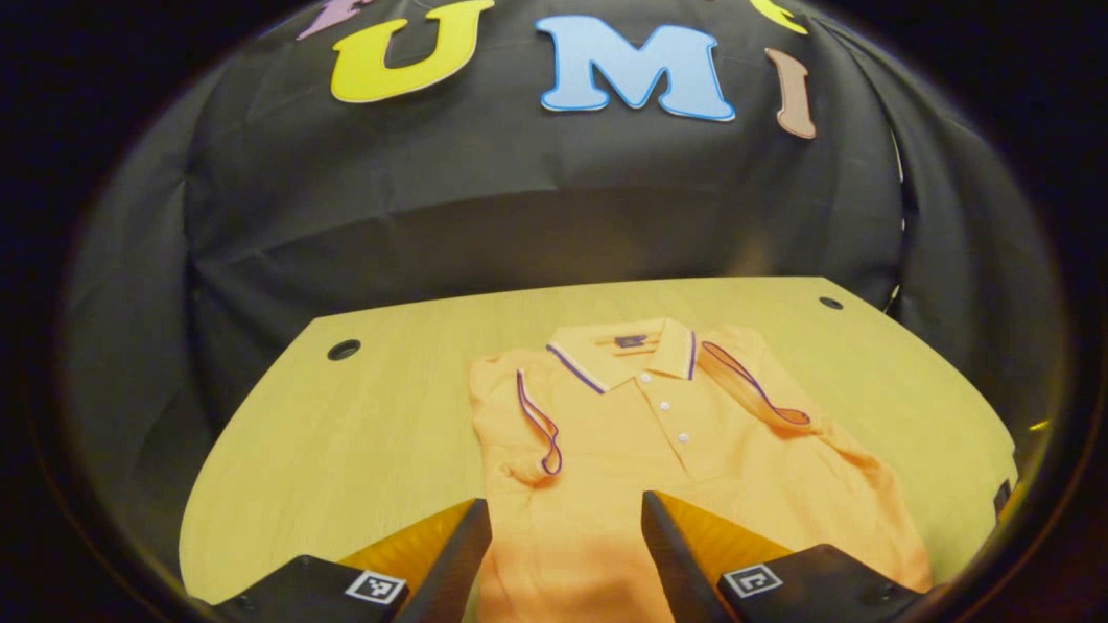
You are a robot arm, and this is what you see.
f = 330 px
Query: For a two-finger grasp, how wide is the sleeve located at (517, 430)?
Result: 0.066 m
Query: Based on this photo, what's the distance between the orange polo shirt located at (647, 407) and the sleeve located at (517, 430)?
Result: 0.120 m
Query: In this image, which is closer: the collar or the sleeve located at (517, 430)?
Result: the sleeve
